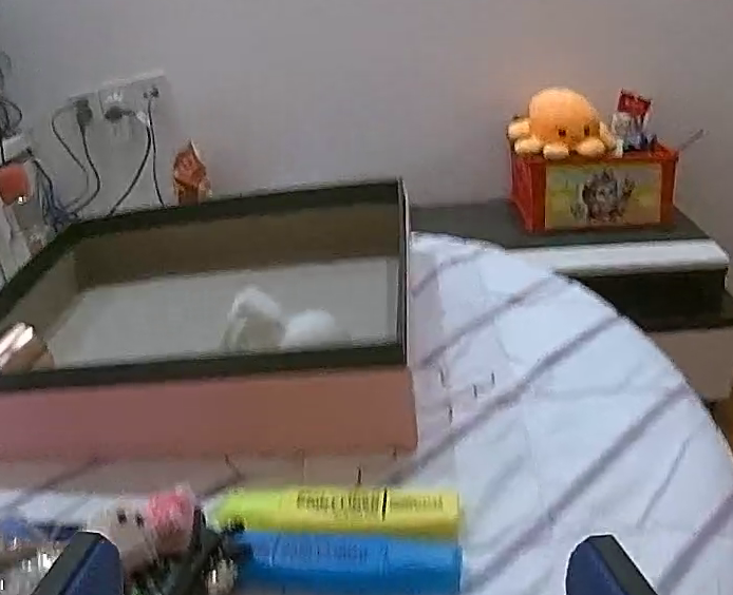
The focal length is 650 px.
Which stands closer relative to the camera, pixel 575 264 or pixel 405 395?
pixel 405 395

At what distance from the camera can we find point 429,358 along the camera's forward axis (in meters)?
0.37

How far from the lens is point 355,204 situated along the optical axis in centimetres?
48.9

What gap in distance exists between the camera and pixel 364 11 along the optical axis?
4.212 ft

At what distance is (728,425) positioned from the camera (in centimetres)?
126.0

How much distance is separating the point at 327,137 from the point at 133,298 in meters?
1.00

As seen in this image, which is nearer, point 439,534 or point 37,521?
point 439,534

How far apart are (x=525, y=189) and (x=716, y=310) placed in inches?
18.22

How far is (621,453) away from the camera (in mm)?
278

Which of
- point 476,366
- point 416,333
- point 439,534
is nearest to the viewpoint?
point 439,534

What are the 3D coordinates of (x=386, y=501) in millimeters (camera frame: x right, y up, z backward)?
(8, -83, -257)

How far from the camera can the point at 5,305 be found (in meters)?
0.41

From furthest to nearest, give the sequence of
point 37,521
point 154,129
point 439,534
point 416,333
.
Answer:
point 154,129
point 416,333
point 37,521
point 439,534

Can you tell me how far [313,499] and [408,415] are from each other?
61 millimetres

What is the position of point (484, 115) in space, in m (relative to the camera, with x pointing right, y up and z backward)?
(0.259, 0.405, -1.385)

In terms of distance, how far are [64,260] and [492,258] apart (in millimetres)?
339

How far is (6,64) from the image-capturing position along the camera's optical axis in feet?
4.28

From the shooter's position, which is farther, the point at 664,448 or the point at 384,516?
the point at 664,448

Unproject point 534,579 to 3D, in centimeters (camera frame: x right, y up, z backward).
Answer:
(6.5, -10.5, -22.4)

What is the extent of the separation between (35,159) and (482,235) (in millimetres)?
1049

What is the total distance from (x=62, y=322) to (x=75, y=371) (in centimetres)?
19.4

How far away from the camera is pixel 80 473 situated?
1.015 ft

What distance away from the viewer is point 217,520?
259 mm
